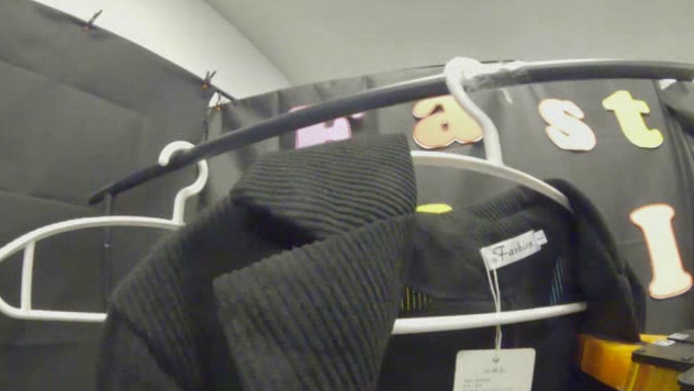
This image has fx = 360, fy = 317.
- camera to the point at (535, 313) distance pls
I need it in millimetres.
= 166
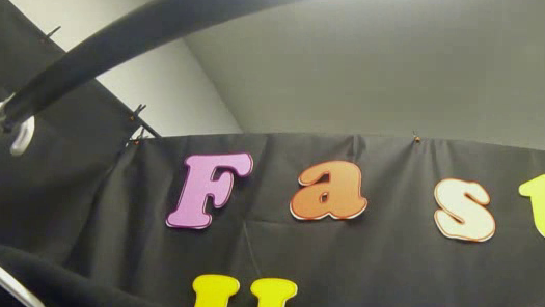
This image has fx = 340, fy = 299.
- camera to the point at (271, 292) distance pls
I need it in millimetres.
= 758
